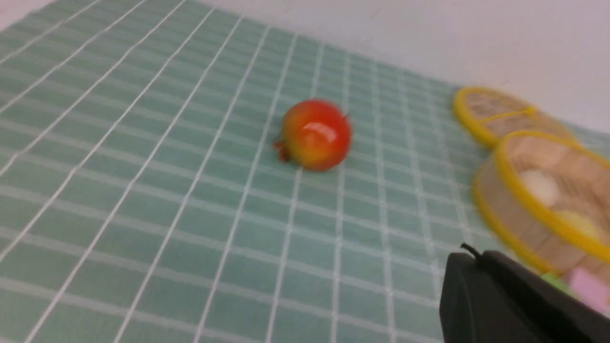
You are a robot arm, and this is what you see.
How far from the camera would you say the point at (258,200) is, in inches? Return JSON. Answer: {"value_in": 15.7}
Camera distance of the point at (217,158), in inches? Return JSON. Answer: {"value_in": 16.8}
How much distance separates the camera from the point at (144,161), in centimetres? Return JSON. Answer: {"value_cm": 39.2}
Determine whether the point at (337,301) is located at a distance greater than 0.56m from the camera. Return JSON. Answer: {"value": false}
